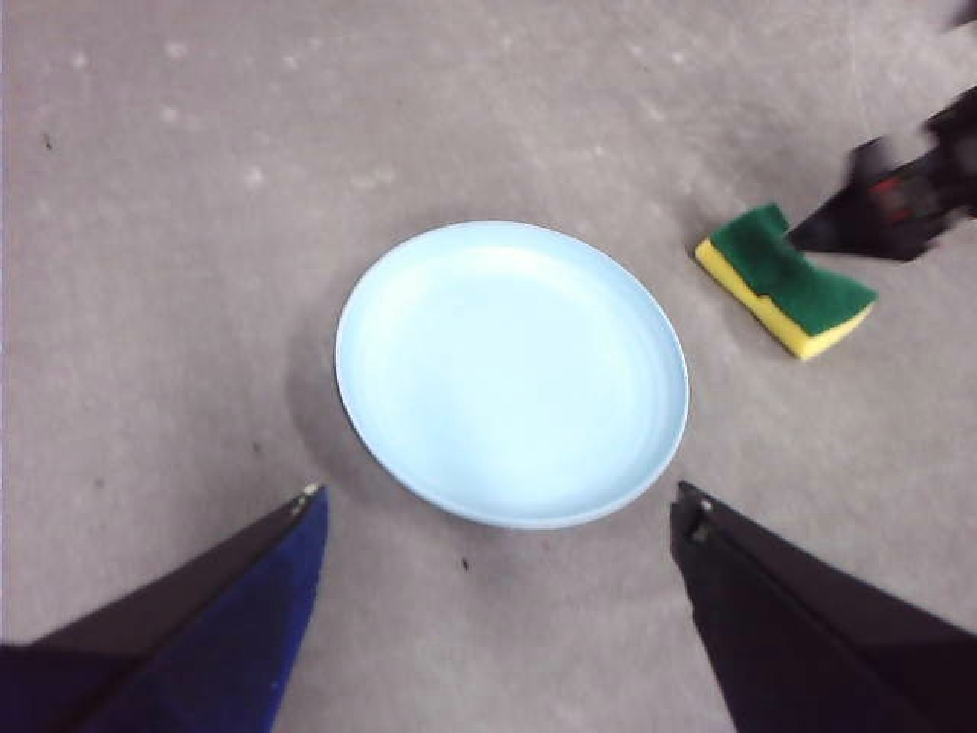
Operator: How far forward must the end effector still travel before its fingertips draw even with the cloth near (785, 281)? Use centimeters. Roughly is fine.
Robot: Looks like 33 centimeters.
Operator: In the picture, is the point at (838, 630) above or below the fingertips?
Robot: The point at (838, 630) appears below the fingertips in the picture.
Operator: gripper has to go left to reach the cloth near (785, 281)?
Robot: no
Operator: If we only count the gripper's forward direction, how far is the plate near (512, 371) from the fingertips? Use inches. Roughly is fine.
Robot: 11 inches forward.
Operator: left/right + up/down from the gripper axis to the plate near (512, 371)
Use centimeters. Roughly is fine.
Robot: Shift 1 centimeter right and 7 centimeters down.
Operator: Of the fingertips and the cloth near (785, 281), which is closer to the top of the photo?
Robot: The cloth near (785, 281) is closer to the top edge than the fingertips.
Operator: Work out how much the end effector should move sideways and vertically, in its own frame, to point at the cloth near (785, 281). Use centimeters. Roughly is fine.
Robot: Shift 19 centimeters right and 3 centimeters down.
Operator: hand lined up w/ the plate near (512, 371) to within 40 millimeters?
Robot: no
